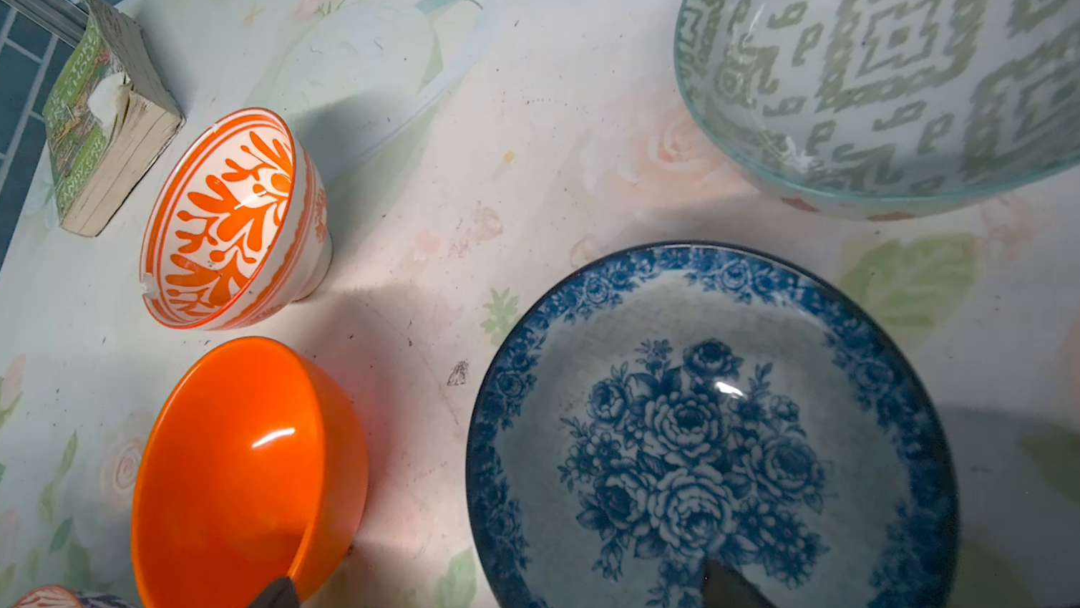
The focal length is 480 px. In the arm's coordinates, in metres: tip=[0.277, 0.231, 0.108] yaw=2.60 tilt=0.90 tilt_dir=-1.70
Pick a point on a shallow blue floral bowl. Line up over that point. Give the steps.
Shallow blue floral bowl: pixel (706, 415)
Spot straight below the gripper: (600, 555)
Gap right in the image ~ 0.038 m
Gap up in the image ~ 0.042 m
Image right, in the arm's axes = (cos(yaw), sin(yaw)) = (cos(2.60), sin(2.60)) = (-0.857, 0.516)
Image up, in the arm's axes = (-sin(yaw), cos(yaw)) = (-0.516, -0.857)
Move = gap right * image right + gap up * image up = 0.038 * (-0.857, 0.516) + 0.042 * (-0.516, -0.857) = (-0.054, -0.016) m
Target = tip + move = (0.277, 0.231) + (-0.054, -0.016) = (0.223, 0.215) m
Distance to move = sqrt((-0.054)**2 + (-0.016)**2) = 0.056 m
Lined up to begin with (within 0.02 m)? 0.056 >= 0.02, so no
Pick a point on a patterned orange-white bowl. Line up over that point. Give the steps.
Patterned orange-white bowl: pixel (237, 245)
Spot straight below the gripper: (600, 555)
Gap right in the image ~ -0.200 m
Gap up in the image ~ 0.146 m
Image right, in the arm's axes = (cos(yaw), sin(yaw)) = (cos(2.60), sin(2.60)) = (-0.857, 0.516)
Image up, in the arm's axes = (-sin(yaw), cos(yaw)) = (-0.516, -0.857)
Move = gap right * image right + gap up * image up = -0.200 * (-0.857, 0.516) + 0.146 * (-0.516, -0.857) = (0.096, -0.228) m
Target = tip + move = (0.277, 0.231) + (0.096, -0.228) = (0.373, 0.003) m
Distance to move = sqrt(0.096**2 + (-0.228)**2) = 0.247 m
Lined up to begin with (within 0.02 m)? 0.247 >= 0.02, so no
